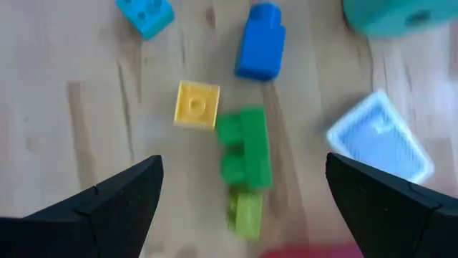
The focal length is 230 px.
Grasp planning: width of the yellow block @ (x=196, y=104) in centimetres? Tell me briefly.
Probably around 3.3 centimetres.

What's the straight distance from the yellow block @ (x=196, y=104) over to the blue block @ (x=259, y=41) in centimetres? Tell me briefly.
Looks like 6.8 centimetres.

depth from camera for the green block @ (x=243, y=155)
(in centimetres) Tell me briefly.
The depth is 18.3 centimetres.

